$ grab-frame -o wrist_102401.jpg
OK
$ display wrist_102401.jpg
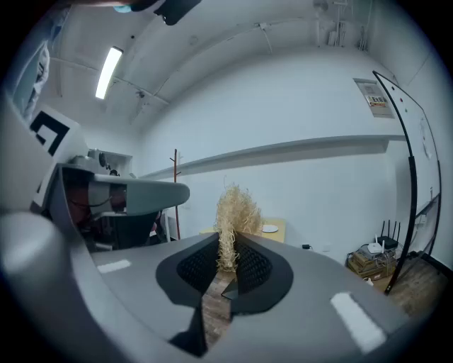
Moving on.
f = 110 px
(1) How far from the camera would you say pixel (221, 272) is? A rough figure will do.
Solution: ~0.1m
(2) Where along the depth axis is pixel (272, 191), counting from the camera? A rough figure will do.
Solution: ~1.1m
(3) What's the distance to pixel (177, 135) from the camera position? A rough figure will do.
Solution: ~1.7m
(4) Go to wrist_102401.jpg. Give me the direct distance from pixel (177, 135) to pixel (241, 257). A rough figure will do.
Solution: ~2.0m
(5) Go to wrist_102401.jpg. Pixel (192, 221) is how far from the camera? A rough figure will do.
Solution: ~1.6m
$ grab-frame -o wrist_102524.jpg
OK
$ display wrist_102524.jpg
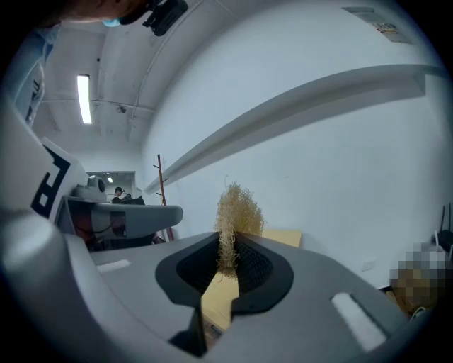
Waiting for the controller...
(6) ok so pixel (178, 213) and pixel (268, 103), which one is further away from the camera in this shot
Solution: pixel (268, 103)
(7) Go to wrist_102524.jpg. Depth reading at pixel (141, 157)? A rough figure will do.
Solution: ~2.8m
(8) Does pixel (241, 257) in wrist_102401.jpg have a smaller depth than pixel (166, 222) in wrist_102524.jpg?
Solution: yes
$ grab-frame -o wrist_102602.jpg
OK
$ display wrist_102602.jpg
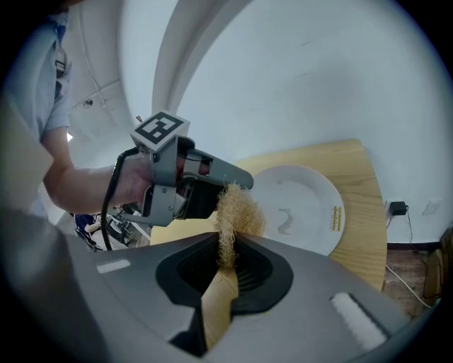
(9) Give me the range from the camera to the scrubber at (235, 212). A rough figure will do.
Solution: ~0.1m
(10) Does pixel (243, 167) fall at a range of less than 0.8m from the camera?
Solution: yes
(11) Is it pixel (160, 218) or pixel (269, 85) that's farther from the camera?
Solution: pixel (269, 85)
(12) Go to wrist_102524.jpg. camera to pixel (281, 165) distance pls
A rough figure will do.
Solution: ~0.6m
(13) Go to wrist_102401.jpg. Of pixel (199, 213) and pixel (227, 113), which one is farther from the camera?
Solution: pixel (199, 213)
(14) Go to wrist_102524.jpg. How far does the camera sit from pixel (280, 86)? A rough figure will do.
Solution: ~0.4m
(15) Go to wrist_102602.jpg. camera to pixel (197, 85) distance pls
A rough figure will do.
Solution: ~0.5m
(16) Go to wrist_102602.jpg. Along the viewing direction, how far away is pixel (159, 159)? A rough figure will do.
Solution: ~0.1m
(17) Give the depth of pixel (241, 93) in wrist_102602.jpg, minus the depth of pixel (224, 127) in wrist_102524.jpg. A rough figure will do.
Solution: -0.3m
